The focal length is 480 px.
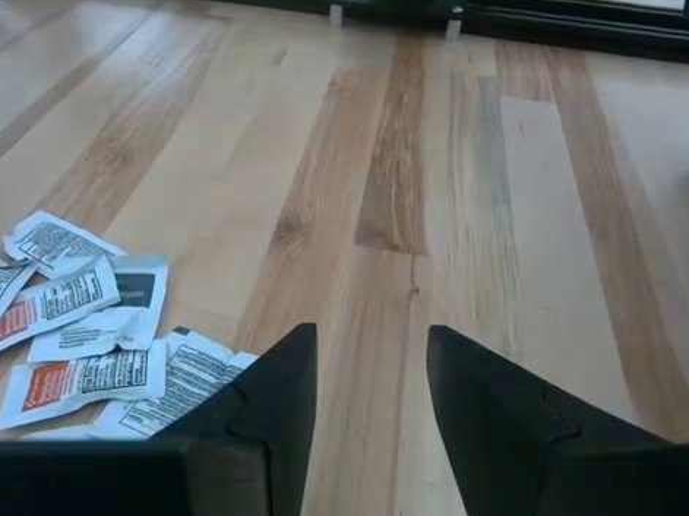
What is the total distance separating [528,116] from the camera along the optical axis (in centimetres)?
35.7

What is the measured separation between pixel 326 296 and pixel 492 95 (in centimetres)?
23.7

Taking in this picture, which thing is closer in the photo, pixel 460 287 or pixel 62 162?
pixel 460 287

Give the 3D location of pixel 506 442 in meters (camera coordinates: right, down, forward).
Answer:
(0.024, 0.027, 0.069)

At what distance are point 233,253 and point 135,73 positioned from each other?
204 mm

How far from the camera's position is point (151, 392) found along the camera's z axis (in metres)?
0.18

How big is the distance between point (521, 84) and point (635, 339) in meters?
0.24

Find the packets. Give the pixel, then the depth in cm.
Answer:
(51, 313), 20.4 cm

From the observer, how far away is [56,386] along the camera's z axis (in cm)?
18.3

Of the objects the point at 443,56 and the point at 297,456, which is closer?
the point at 297,456

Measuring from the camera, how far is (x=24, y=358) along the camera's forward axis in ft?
0.63

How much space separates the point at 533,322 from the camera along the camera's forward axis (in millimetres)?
231

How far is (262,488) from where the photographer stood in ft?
0.18

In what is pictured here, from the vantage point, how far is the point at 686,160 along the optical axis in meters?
0.33

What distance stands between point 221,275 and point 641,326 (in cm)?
20.7

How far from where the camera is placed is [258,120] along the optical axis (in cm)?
32.6

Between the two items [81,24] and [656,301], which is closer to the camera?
[656,301]

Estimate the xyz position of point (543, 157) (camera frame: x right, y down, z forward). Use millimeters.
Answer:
(133, -68, 323)
